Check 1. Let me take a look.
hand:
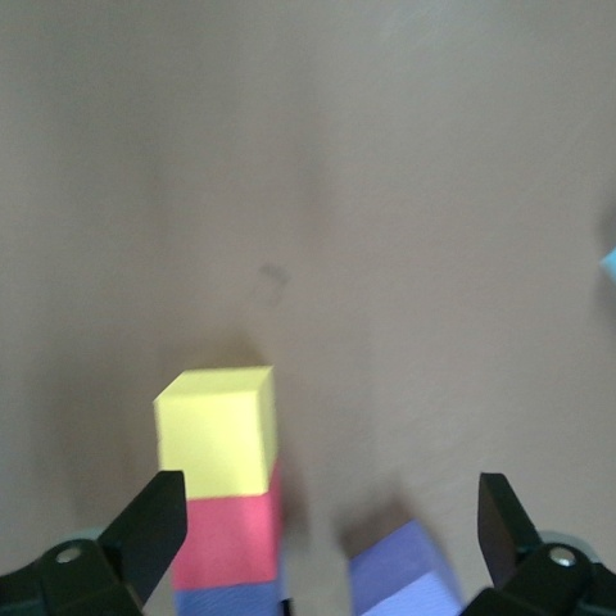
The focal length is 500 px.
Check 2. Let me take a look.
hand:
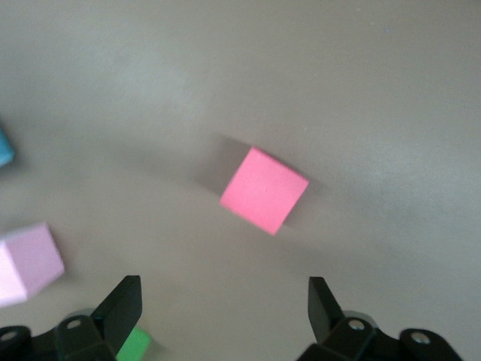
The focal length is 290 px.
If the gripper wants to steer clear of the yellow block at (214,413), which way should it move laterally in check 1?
right
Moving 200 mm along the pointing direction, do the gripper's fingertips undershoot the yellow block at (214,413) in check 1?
no
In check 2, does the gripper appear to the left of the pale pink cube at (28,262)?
no
